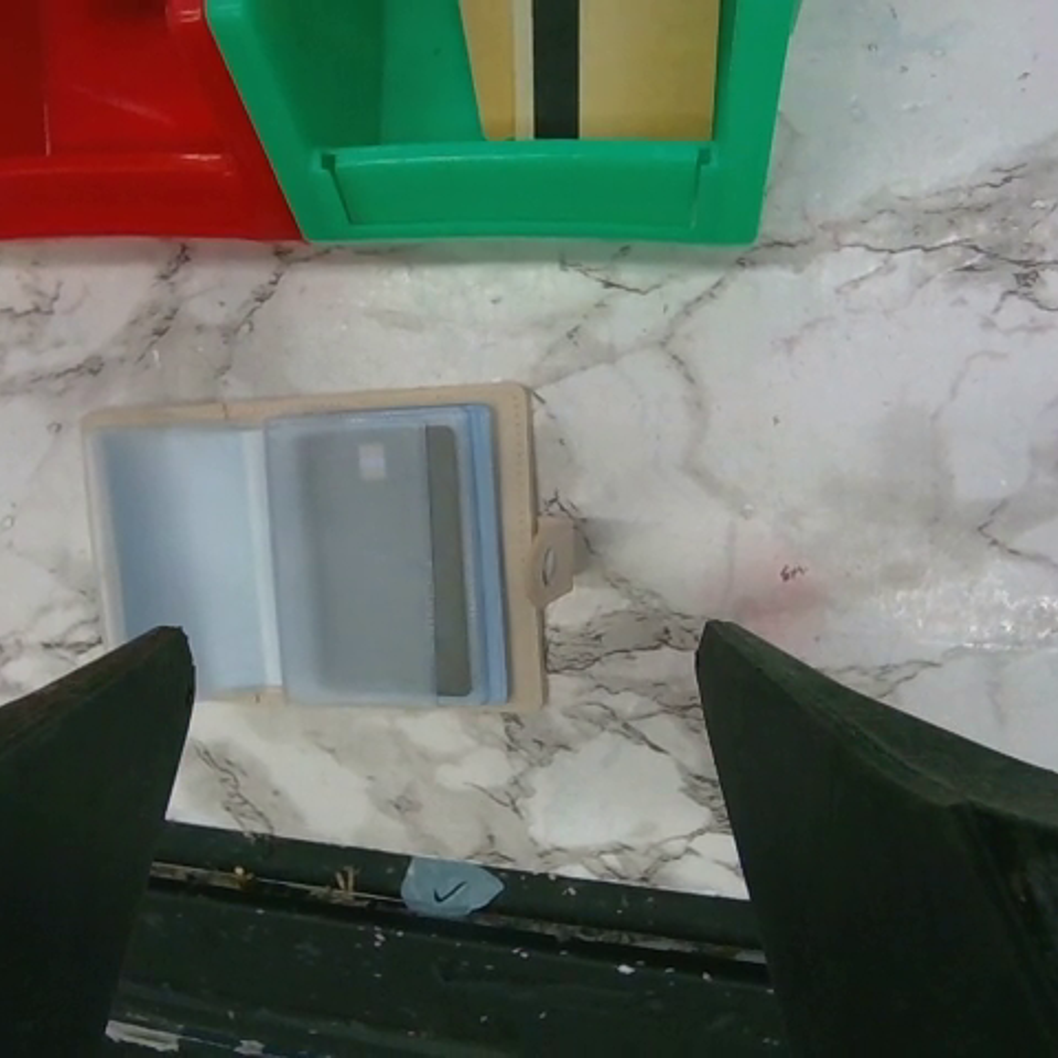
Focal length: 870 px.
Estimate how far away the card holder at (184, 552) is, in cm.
28.3
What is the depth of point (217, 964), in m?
0.338
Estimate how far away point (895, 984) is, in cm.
8.0
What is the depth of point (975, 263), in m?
0.224
